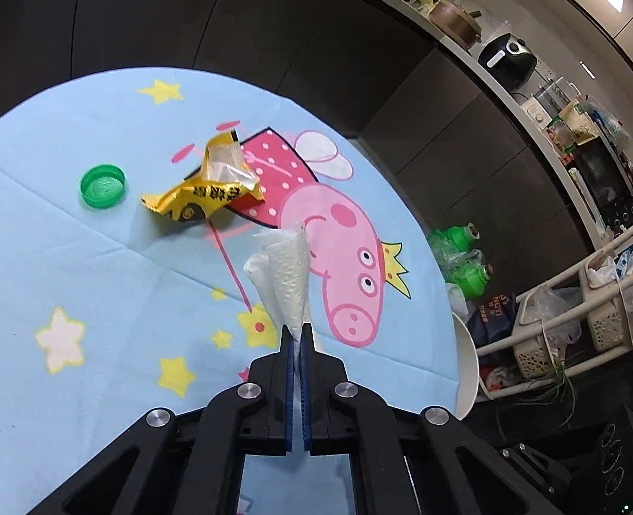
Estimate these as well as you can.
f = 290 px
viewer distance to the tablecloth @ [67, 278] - 134 millimeters.
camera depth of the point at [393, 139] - 1390 millimeters.
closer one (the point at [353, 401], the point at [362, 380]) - The point at [353, 401].
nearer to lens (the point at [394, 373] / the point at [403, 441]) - The point at [403, 441].
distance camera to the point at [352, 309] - 236 millimeters.
